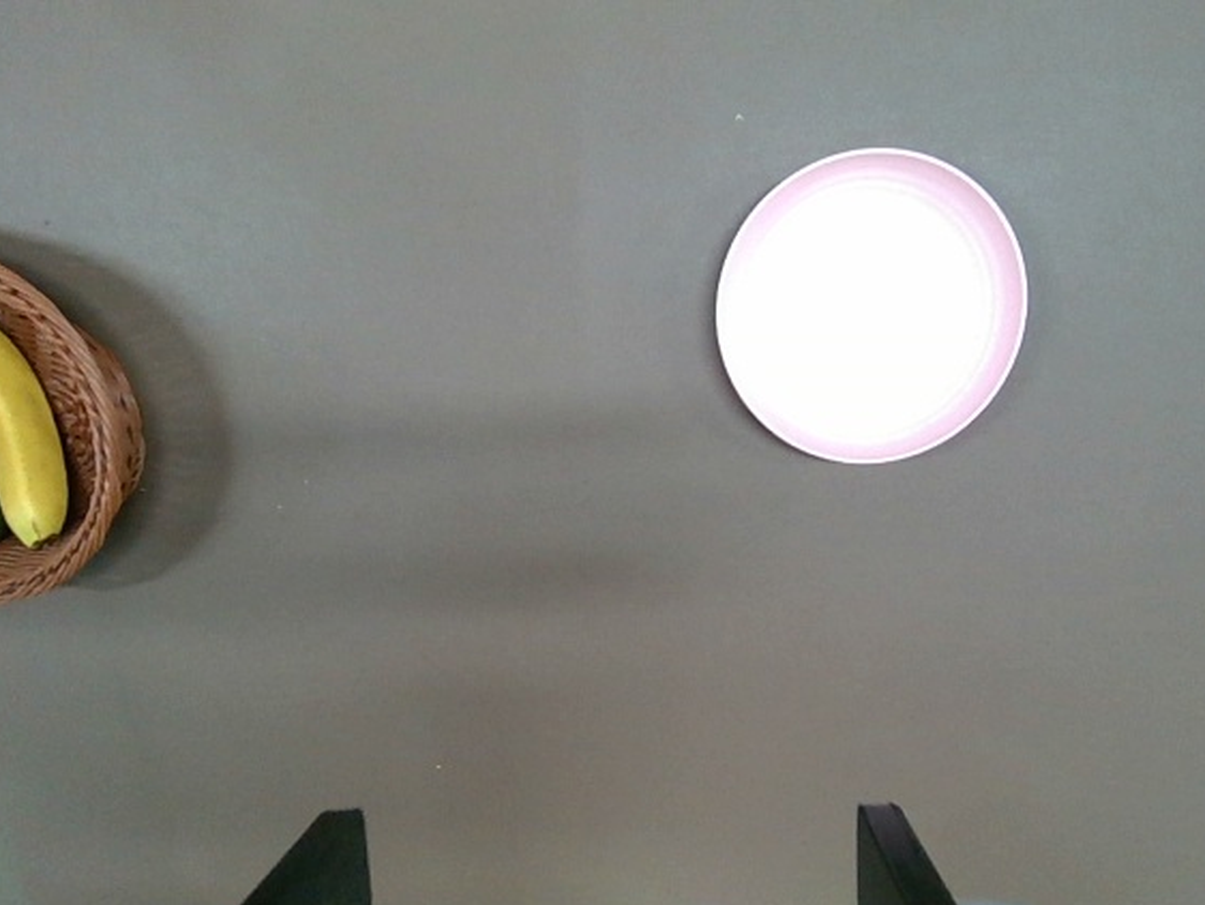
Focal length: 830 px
Q: Distance from the pink plate at (x=869, y=309) to the banana at (x=16, y=423)? Use m. Tell me briefly.
A: 0.578 meters
Q: Find the depth of the pink plate at (x=869, y=309). Use m. Tell me briefly.
A: Looks like 0.546 meters.
Q: Give me the width of the pink plate at (x=869, y=309), please. Use m. Tell me briefly.
A: 0.198 meters or so.
